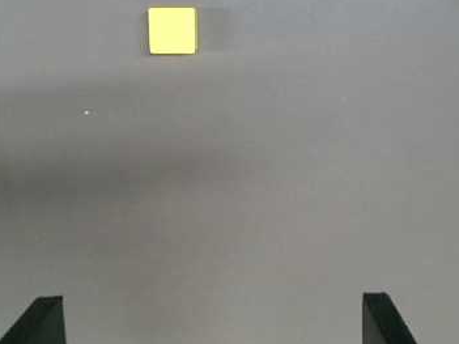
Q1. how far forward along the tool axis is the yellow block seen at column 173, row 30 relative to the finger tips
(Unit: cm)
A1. Along the tool axis, the yellow block seen at column 173, row 30 sits beyond the tool tip by 39.3 cm.

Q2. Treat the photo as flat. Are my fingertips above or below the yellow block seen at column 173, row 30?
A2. In the photo, the fingertips are below the yellow block seen at column 173, row 30.

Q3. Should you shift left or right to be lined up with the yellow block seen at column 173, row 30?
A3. Relative to the gripper, the yellow block seen at column 173, row 30 is on the left.

